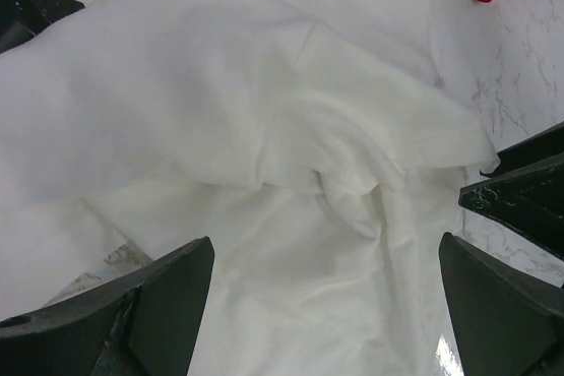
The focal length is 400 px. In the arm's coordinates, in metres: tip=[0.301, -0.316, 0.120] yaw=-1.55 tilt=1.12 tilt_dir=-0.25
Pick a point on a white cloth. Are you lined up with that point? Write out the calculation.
White cloth: pixel (326, 179)
Going straight down, the gripper lands at: (242, 253)
Gap right in the image ~ 0.054 m
Gap up in the image ~ 0.049 m
Image right, in the arm's axes = (cos(yaw), sin(yaw)) = (cos(-1.55), sin(-1.55)) = (0.021, -1.000)
Image up, in the arm's axes = (-sin(yaw), cos(yaw)) = (1.000, 0.021)
Move = gap right * image right + gap up * image up = 0.054 * (0.021, -1.000) + 0.049 * (1.000, 0.021) = (0.050, -0.053) m
Goal = tip + move = (0.301, -0.316) + (0.050, -0.053) = (0.351, -0.369) m
Length of the move = sqrt(0.050**2 + (-0.053)**2) = 0.073 m
Lined up (within 0.02 m)? 0.073 >= 0.02, so no
